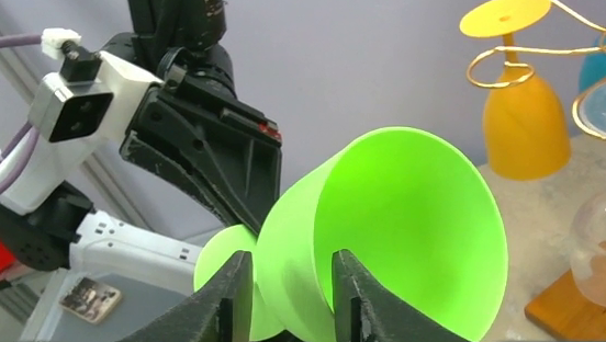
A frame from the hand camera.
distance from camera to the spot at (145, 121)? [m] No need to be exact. 0.32 m.
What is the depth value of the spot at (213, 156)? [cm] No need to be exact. 32 cm.
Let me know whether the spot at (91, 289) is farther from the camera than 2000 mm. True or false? False.
